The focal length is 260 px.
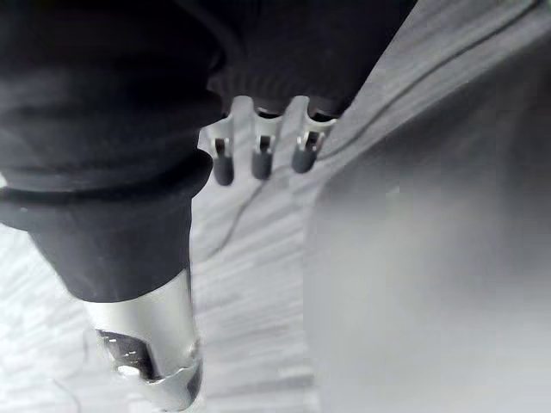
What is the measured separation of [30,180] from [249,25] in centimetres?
5.6

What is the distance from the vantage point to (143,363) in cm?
6.0

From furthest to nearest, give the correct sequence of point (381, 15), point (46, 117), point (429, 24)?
point (429, 24) > point (381, 15) > point (46, 117)

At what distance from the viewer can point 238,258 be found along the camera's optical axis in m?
0.789

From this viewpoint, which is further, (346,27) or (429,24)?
(429,24)

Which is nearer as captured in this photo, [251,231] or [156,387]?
[156,387]

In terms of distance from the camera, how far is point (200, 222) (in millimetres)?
874

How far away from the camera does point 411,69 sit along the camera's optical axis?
58.9 centimetres

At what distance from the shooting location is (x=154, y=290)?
2.30 inches

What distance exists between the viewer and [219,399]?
782 millimetres

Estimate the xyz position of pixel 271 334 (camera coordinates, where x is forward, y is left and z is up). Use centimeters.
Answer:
(71.9, -0.8, -33.5)

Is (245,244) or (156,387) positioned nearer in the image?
(156,387)

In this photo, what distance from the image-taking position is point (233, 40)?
0.061m

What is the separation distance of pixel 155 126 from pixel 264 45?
4.2cm

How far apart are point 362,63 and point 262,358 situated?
79.2 cm

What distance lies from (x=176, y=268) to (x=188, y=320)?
0.016 metres

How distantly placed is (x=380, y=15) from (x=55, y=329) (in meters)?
1.742

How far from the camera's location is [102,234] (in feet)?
0.155

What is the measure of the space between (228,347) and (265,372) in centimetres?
13.6

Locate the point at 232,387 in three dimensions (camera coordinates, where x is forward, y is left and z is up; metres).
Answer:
(0.762, 0.105, -0.514)

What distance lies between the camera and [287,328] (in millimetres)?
697

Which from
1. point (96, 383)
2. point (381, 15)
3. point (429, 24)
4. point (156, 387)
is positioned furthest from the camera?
point (96, 383)

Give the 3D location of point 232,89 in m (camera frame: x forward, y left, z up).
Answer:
(0.089, 0.013, 0.042)
